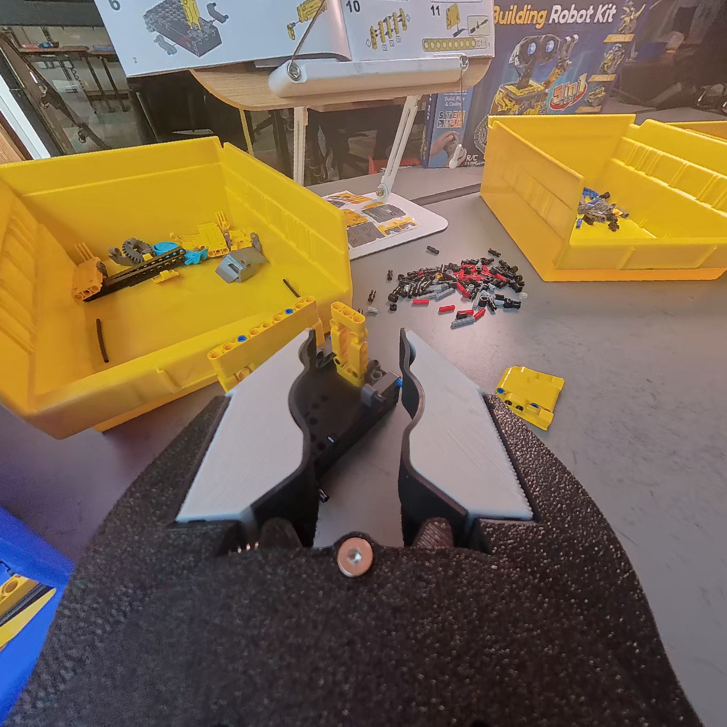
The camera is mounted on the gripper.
Which is the closer of the two, the spot at pixel (356, 139) or the spot at pixel (722, 460)? Answer: The spot at pixel (722, 460) is closer.
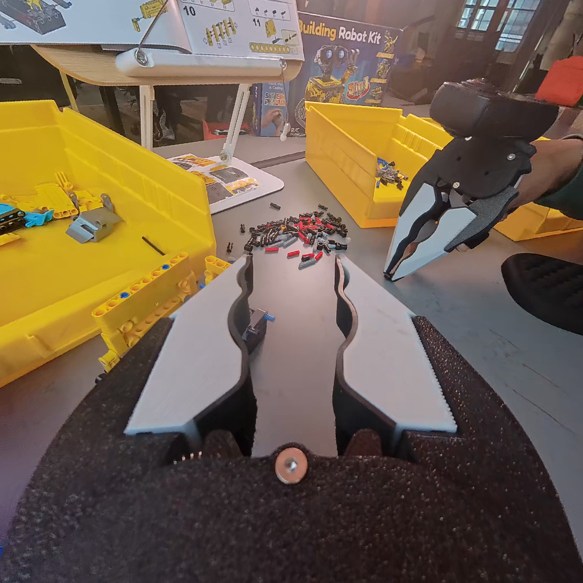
Which is the closer of the two, the spot at pixel (264, 11) or the spot at pixel (28, 305)? Answer: The spot at pixel (28, 305) is closer.
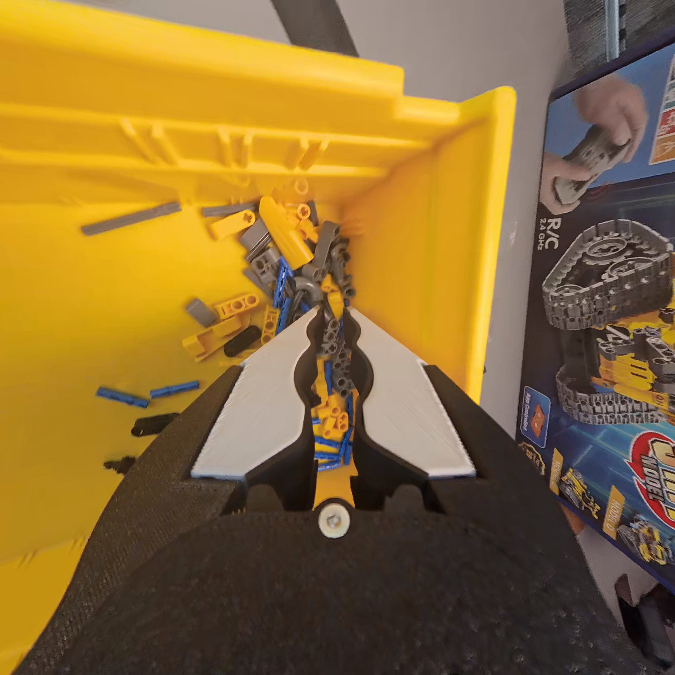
Which is the closer of the two, the spot at pixel (371, 515) or the spot at pixel (641, 627)? Answer: The spot at pixel (371, 515) is closer.
